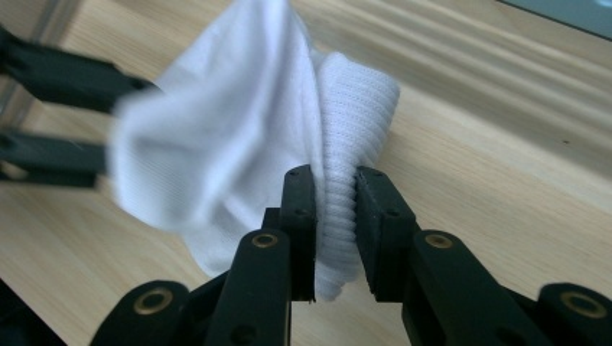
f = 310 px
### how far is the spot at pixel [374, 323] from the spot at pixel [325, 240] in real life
Approximately 6.7 cm.

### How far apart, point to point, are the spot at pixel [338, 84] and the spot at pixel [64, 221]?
Straight line: 17.9 cm.

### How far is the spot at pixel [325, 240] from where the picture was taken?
Maybe 8.6 cm.

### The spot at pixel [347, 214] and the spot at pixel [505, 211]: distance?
Somewhere around 7.5 cm.

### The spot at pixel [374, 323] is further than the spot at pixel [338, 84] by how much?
Roughly 4.1 cm farther from the camera.

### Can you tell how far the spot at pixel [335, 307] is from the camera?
The depth is 13.5 cm.

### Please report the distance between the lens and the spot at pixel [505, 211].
Approximately 12.1 cm.

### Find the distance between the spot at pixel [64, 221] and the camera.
The spot at pixel [64, 221] sits about 17.7 cm away.

